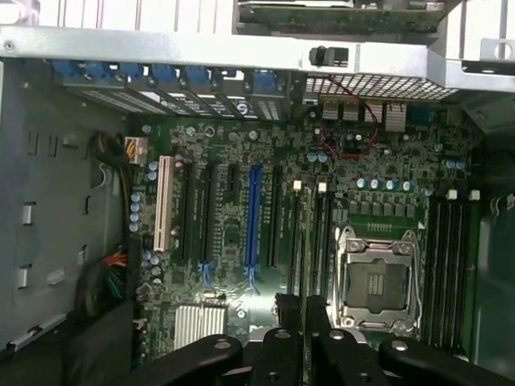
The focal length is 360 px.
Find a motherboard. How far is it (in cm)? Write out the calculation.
Position in the image: (249, 213)
Opposite edges: (131, 240), (469, 229)
Size in pixels = √((469 − 131)² + (240 − 229)²) = 338 px
True size ≈ 31.0 cm
Depth = focal length × true size ÷ size in pixels = 360 × 31.0 ÷ 338 = 33.0 cm
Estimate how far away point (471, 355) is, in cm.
32.3
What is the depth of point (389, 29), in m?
0.30
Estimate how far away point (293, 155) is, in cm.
33.2
